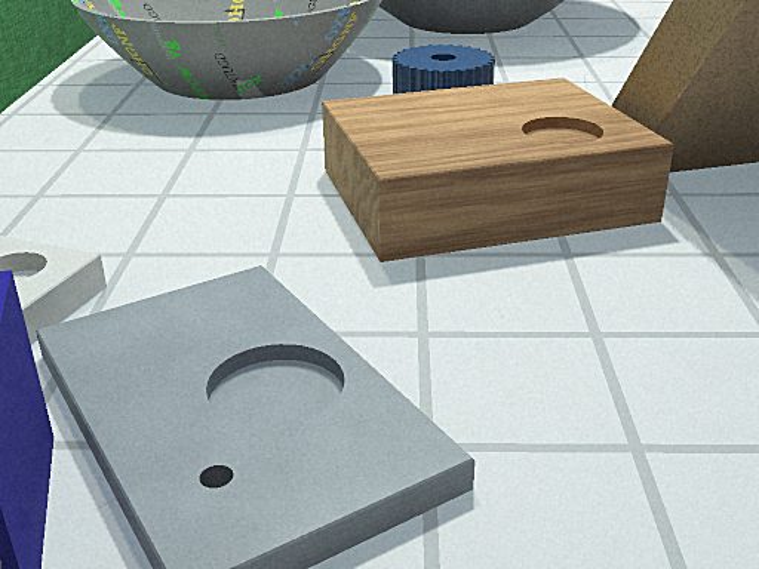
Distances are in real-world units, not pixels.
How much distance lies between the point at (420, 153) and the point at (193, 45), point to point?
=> 16.2 cm
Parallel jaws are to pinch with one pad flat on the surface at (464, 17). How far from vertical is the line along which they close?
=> 39°
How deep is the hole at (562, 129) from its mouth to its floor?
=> 0.4 cm
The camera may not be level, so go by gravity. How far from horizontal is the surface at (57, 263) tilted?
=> 0°
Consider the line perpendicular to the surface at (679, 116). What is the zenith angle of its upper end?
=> 55°
